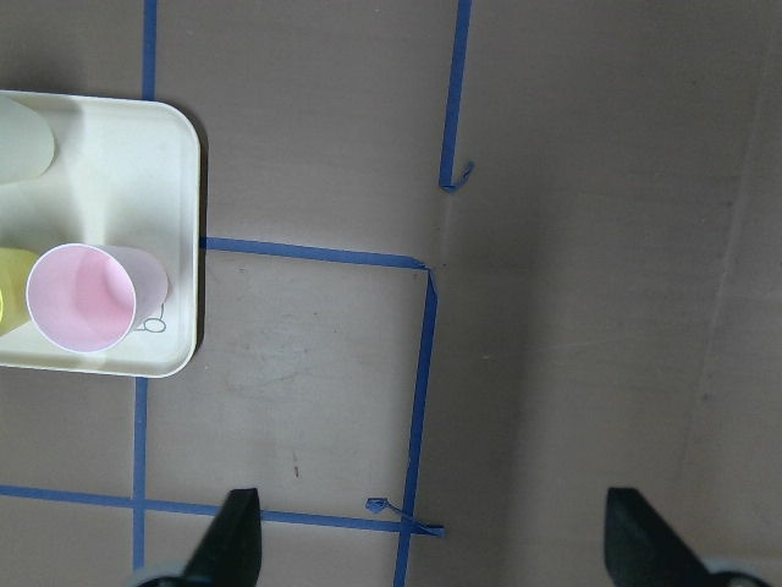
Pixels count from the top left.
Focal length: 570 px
With respect to the gripper tips, the lateral displacement of the paper cup at x=91, y=294 is 25.7 cm left.
Depth-wise, along the approach, the paper cup at x=91, y=294 lies in front of the fingers by 29.5 cm.
